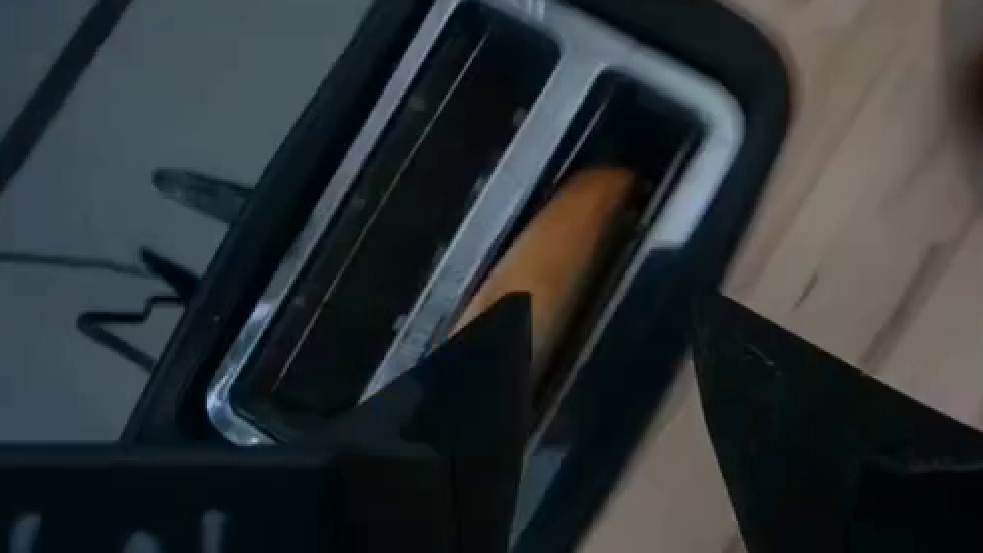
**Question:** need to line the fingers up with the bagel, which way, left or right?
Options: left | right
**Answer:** left

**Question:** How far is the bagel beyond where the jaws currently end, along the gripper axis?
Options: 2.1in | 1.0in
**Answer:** 2.1in

